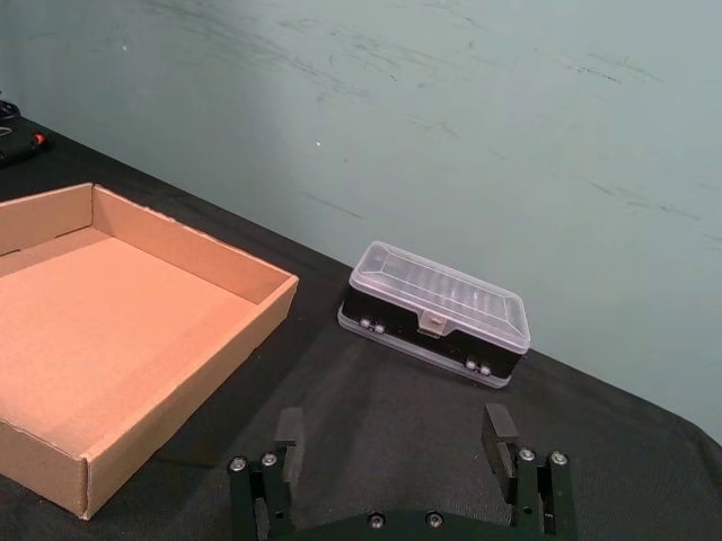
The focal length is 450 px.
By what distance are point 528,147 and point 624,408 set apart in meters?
0.37

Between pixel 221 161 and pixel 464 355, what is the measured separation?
0.61 meters

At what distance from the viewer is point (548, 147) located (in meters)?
0.61

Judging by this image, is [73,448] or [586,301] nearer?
[73,448]

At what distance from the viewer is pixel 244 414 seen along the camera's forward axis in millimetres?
269

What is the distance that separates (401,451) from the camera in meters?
0.28

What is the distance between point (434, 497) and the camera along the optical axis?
260 millimetres

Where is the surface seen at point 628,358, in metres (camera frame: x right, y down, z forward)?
(0.412, 0.135, 0.677)

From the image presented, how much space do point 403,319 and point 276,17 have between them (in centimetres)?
55.0

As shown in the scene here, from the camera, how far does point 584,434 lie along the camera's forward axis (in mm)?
361

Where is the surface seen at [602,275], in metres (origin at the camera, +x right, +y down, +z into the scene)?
(0.355, 0.006, 0.645)

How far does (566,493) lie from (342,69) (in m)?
0.66

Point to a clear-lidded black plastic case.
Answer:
[437,310]

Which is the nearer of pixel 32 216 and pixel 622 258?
pixel 32 216

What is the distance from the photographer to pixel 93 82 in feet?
2.71

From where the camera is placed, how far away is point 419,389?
34.1 cm

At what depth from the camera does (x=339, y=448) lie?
27.0cm

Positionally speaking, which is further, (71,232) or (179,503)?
(71,232)
